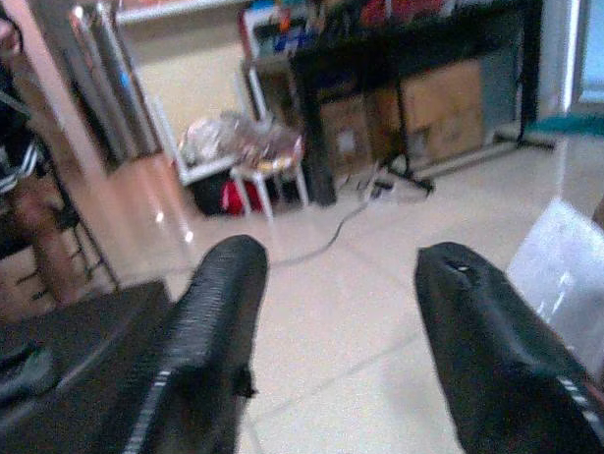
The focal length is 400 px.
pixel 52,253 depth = 1.242 m.
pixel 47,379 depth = 0.669 m.
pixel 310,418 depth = 0.885 m.
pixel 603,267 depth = 0.525 m.
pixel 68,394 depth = 0.691 m.
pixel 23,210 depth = 1.133 m.
